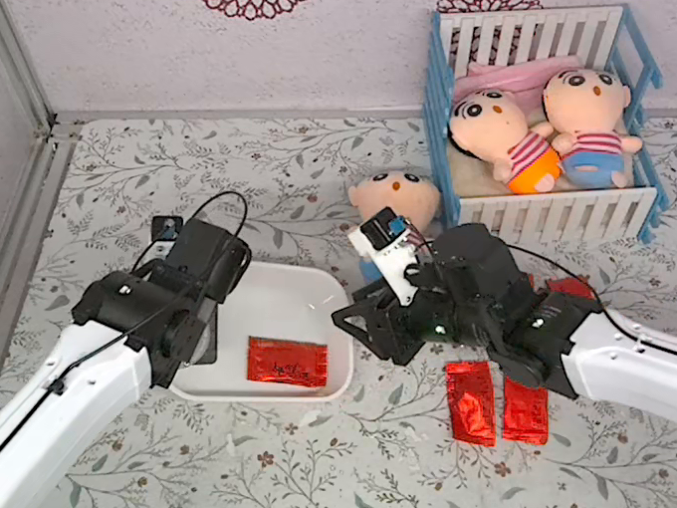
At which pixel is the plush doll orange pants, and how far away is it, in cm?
(487, 125), 104.5 cm
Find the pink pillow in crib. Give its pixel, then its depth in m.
(524, 80), 1.136 m
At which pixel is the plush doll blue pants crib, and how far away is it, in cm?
(589, 105), 102.7 cm
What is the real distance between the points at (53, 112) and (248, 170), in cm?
37.7
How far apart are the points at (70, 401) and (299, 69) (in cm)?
80.3
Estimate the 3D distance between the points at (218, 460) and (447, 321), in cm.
36.0
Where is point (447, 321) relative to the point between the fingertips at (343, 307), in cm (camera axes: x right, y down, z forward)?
10.2, -0.4, -10.3
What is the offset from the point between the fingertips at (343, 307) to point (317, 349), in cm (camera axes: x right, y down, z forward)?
-3.7, 7.5, 12.9
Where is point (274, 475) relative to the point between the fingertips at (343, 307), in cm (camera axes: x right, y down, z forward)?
-8.3, 20.6, 5.0
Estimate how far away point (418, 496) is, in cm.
84.9
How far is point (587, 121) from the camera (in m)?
1.034
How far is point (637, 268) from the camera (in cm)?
105.5
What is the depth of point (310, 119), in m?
1.244
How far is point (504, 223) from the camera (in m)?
1.036
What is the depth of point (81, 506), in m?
0.847
